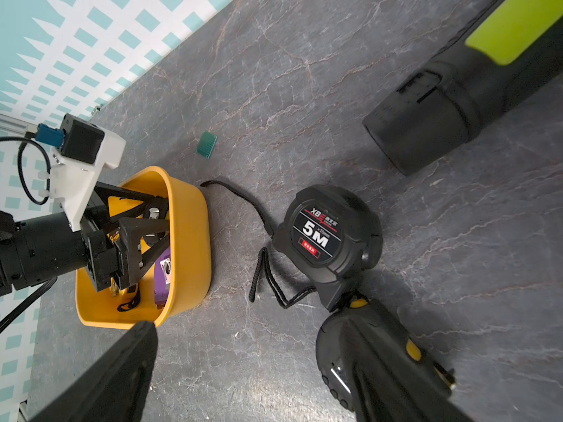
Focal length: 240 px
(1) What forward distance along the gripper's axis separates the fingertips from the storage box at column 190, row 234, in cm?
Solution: 15.5
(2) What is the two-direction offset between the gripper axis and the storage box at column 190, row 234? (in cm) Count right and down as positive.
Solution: [-6.4, 5.5]
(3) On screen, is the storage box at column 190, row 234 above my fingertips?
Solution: yes
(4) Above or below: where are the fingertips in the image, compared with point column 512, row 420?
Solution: above
